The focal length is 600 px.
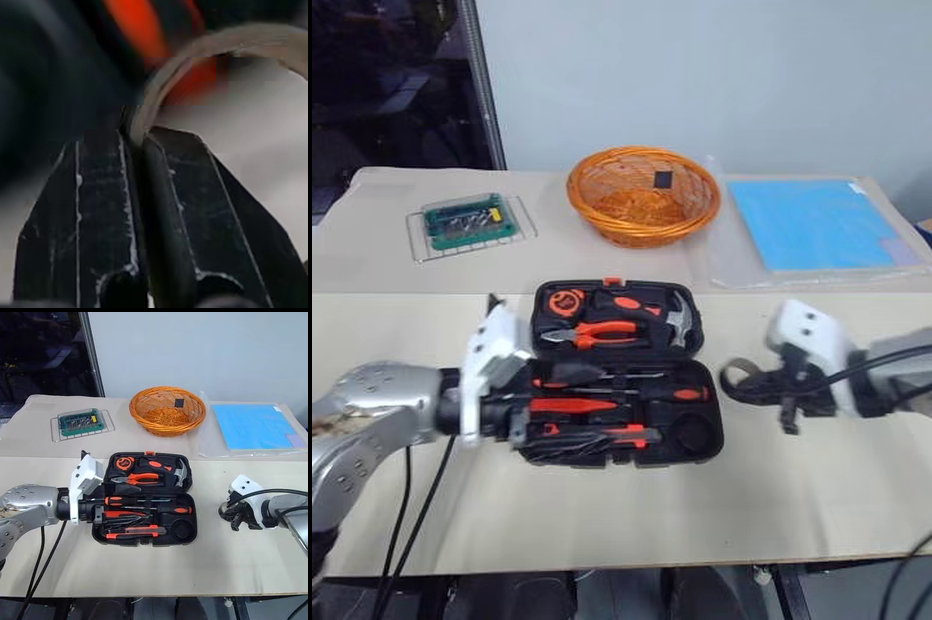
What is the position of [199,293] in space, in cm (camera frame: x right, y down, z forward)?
(0.5, 1.5, 6.4)

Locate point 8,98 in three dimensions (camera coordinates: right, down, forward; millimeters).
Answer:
(-39, -15, 156)

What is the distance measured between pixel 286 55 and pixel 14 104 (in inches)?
2.78

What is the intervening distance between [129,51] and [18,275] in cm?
10.1

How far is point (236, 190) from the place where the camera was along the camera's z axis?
80 millimetres

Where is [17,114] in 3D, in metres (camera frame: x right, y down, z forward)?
(-0.036, -0.010, 0.155)

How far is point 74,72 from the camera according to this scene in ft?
0.514

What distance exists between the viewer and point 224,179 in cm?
8.2

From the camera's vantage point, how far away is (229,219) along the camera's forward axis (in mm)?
74

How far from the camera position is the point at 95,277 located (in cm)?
6.4

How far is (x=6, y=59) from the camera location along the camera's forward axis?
0.518 ft

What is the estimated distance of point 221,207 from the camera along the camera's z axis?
0.249 ft

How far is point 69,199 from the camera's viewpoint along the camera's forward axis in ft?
0.250

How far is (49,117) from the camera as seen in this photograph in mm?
155
